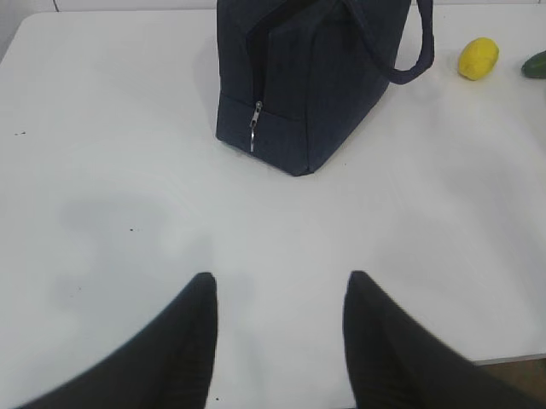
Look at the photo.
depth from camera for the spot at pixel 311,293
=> 375 mm.
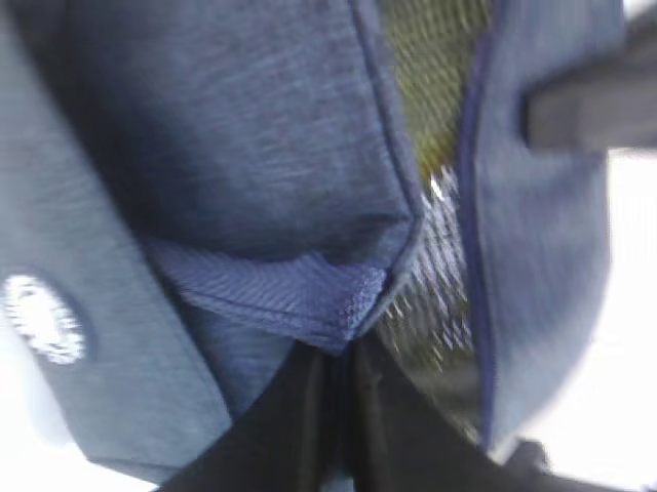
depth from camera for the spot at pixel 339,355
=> 102 mm.
